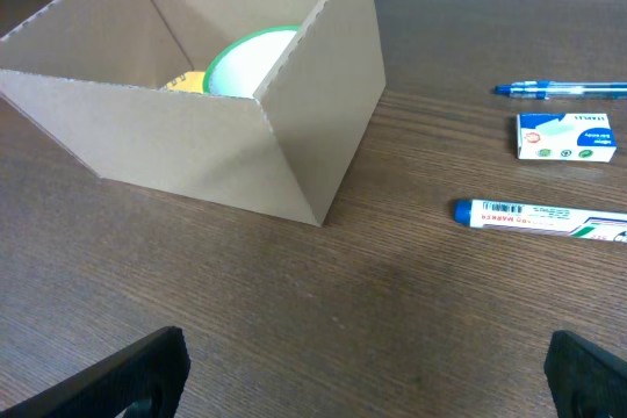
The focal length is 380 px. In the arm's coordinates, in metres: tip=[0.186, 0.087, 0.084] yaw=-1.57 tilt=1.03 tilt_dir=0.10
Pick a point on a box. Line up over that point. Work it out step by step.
Box: at (571, 137)
Where the gripper would land: (400, 398)
Error right in the image ~ 0.108 m
Error up in the image ~ 0.136 m
Image right, in the arm's axes = (cos(yaw), sin(yaw)) = (cos(-1.57), sin(-1.57)) = (0.001, -1.000)
Image up, in the arm's axes = (-sin(yaw), cos(yaw)) = (1.000, 0.001)
Move = error right * image right + error up * image up = 0.108 * (0.001, -1.000) + 0.136 * (1.000, 0.001) = (0.136, -0.108) m
New position = tip + move = (0.186, 0.087) + (0.136, -0.108) = (0.322, -0.021) m
Distance to move = sqrt(0.136**2 + (-0.108)**2) = 0.174 m
Lined up before moving (within 0.02 m)? 0.174 >= 0.02, so no
